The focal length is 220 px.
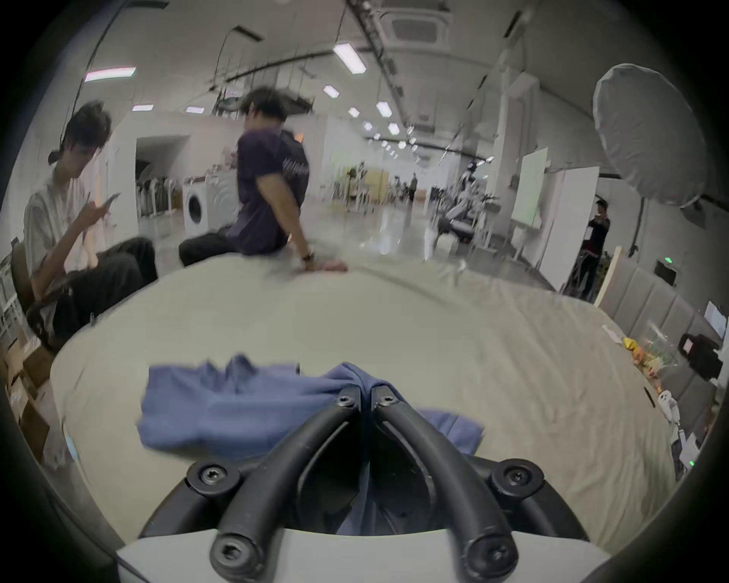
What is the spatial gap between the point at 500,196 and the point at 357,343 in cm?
581.8

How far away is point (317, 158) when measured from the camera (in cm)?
589.4

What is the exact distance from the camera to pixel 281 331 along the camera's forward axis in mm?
427

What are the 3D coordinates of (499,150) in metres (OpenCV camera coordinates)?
(3.459, -3.651, 4.061)

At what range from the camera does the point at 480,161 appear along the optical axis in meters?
5.386

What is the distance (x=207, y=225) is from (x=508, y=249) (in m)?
5.241

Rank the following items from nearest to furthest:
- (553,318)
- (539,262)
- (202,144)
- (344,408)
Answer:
(344,408) < (553,318) < (539,262) < (202,144)

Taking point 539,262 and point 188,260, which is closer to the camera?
point 188,260

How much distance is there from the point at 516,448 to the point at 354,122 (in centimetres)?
805.9

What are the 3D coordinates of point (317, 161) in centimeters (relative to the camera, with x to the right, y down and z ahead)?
(-150.8, -413.6, 595.0)

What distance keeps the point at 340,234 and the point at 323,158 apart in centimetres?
438.0

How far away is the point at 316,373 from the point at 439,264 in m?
0.758

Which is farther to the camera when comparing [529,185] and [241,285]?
[529,185]

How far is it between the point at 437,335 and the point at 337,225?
3620 millimetres

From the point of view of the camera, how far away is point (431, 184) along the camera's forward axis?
19.850 ft

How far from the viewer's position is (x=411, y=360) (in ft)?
1.305

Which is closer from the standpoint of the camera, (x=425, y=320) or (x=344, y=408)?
(x=344, y=408)

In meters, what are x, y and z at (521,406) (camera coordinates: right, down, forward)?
(0.291, 0.214, 0.297)

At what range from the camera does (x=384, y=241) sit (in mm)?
3142

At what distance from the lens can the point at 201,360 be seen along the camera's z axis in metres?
0.314

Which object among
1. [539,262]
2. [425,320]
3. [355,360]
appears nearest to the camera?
[355,360]

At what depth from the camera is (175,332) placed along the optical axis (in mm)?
360

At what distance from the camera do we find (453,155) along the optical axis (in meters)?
5.490
